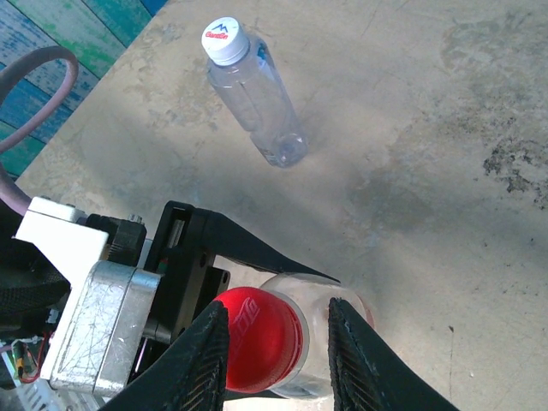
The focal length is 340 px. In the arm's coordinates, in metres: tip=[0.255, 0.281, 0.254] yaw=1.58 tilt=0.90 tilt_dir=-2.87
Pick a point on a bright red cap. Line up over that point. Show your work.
Bright red cap: pixel (258, 338)
Going straight down, the gripper lands at: (293, 320)
Offset right in the picture ≈ -0.010 m
Offset up in the picture ≈ -0.005 m
Picture right, in the arm's axes = (cos(yaw), sin(yaw)) = (cos(1.58), sin(1.58)) = (-0.009, 1.000)
Picture up, in the arm's axes = (-sin(yaw), cos(yaw)) = (-1.000, -0.009)
Move = offset right * picture right + offset up * picture up = -0.010 * (-0.009, 1.000) + (-0.005) * (-1.000, -0.009) = (0.005, -0.010) m
New position = tip + move = (0.255, 0.281) + (0.005, -0.010) = (0.260, 0.271) m
Length of the move = sqrt(0.005^2 + (-0.010)^2) = 0.011 m
Lined up before moving (within 0.02 m)? 0.011 < 0.02, so yes
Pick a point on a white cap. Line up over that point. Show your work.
White cap: pixel (225, 38)
Going straight down, the gripper lands at: (293, 320)
Offset right in the picture ≈ -0.061 m
Offset up in the picture ≈ 0.197 m
Picture right, in the arm's axes = (cos(yaw), sin(yaw)) = (cos(1.58), sin(1.58)) = (-0.009, 1.000)
Picture up, in the arm's axes = (-sin(yaw), cos(yaw)) = (-1.000, -0.009)
Move = offset right * picture right + offset up * picture up = -0.061 * (-0.009, 1.000) + 0.197 * (-1.000, -0.009) = (-0.196, -0.063) m
New position = tip + move = (0.255, 0.281) + (-0.196, -0.063) = (0.059, 0.218) m
Length of the move = sqrt((-0.196)^2 + (-0.063)^2) = 0.206 m
Lined up before moving (within 0.02 m)? 0.206 >= 0.02, so no
